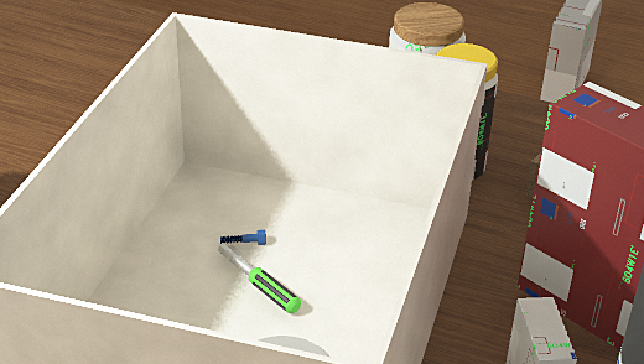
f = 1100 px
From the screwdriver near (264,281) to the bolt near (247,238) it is 72 millimeters.
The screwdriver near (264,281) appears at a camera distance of 964 millimeters.
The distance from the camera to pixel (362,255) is 1022 millimeters.
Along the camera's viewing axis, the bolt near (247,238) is 1024 millimeters out.
